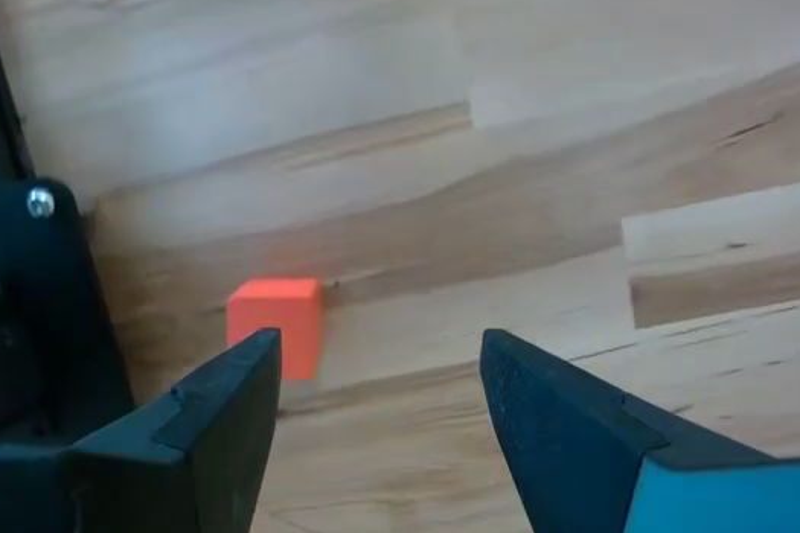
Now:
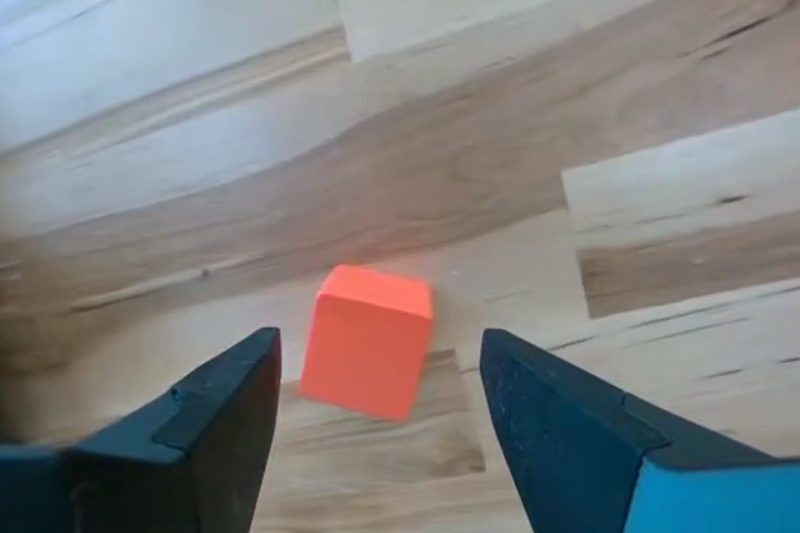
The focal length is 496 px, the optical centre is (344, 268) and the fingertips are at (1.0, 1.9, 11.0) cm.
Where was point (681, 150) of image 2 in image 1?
[707, 208]
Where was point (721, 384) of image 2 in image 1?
[726, 380]
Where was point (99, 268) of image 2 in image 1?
[240, 276]
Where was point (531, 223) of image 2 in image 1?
[596, 255]
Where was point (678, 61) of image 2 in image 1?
[707, 147]
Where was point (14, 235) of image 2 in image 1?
[164, 245]
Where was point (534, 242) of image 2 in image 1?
[598, 270]
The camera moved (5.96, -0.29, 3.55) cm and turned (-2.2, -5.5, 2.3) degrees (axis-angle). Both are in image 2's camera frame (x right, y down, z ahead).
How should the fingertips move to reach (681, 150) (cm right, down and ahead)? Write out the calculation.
Match in image 1: (707, 208)
Lens distortion: small
Without the rotation = (707, 208) rotated by (2.2, 5.5, -2.3) degrees = (785, 166)
Disparity in x = 785 - 681 = 104 px
Pixels from centre = 785 - 344 = 441 px
Depth = (focal length · move right - pixels from centre · move ahead) / disparity = (496 · 5.96 - 441 · 3.55) / 104 = (2956.16 - 1565.55) / 104 = 1390.61 / 104 = 13.4 cm
Right of the camera ≈ 9.3 cm
Down from the camera ≈ -3.2 cm
From the fingertips = (right, down, depth) - fingertips = (9.3, -3.2, 13.4) - (1.0, 1.9, 11.0) = (8.3, -5.1, 2.4) cm
Would closing now pinch that exact spot? no
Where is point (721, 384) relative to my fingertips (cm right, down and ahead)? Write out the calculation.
Match in image 1: (726, 380)
Lens distortion: small
Without the rotation = (726, 380) rotated by (2.2, 5.5, -2.3) degrees = (809, 351)
Disparity in x = 809 - 721 = 88 px
Pixels from centre = 809 - 344 = 465 px
Depth = (focal length · move right - pixels from centre · move ahead) / disparity = (496 · 5.96 - 465 · 3.55) / 88 = (2956.16 - 1650.75) / 88 = 1305.41 / 88 = 14.8 cm
Right of the camera ≈ 11.4 cm
Down from the camera ≈ 3.5 cm
From the fingertips = (right, down, depth) - fingertips = (11.4, 3.5, 14.8) - (1.0, 1.9, 11.0) = (10.4, 1.6, 3.8) cm
Would closing now pinch that exact spot? no
